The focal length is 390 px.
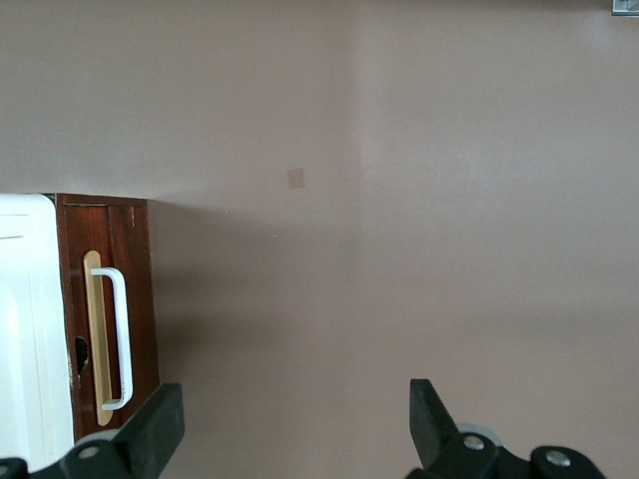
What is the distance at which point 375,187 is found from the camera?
592mm

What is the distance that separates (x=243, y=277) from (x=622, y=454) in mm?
690

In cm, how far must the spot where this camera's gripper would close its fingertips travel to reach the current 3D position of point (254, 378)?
49.5

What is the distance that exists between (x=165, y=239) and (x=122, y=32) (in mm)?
310

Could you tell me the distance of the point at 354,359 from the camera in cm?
62.0

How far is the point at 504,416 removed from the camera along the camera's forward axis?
0.634m

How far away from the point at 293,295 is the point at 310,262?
59 millimetres

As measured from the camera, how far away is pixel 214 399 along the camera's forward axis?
62.3cm

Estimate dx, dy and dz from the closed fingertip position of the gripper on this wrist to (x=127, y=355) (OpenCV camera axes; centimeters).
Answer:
(-21.7, 7.7, 28.8)

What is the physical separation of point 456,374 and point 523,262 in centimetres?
20.8

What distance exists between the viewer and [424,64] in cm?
57.4

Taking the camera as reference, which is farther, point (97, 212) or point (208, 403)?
point (208, 403)

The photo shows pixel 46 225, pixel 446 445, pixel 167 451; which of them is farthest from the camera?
pixel 46 225

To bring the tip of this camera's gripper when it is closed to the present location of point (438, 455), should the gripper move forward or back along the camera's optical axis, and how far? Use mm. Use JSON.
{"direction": "back", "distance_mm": 61}

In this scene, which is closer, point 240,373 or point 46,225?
point 46,225

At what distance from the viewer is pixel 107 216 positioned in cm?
47.8

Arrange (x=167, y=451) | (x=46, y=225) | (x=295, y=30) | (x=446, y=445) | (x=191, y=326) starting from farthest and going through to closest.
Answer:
(x=191, y=326) > (x=295, y=30) > (x=46, y=225) > (x=167, y=451) > (x=446, y=445)

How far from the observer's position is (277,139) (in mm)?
582

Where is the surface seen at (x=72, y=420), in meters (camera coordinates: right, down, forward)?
(-0.261, 0.183, 0.401)

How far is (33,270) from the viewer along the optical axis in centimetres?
35.4

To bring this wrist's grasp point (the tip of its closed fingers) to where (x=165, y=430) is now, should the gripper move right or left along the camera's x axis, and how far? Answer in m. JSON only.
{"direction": "left", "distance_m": 0.041}

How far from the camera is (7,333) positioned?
32.4 centimetres

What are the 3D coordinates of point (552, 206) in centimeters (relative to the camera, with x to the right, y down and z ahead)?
(35.8, -6.1, 59.9)

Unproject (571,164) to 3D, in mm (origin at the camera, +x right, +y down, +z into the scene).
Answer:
(384, -125, 593)

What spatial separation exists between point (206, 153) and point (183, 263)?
17.4cm

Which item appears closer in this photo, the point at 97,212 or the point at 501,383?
the point at 97,212

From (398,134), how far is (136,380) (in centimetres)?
51.8
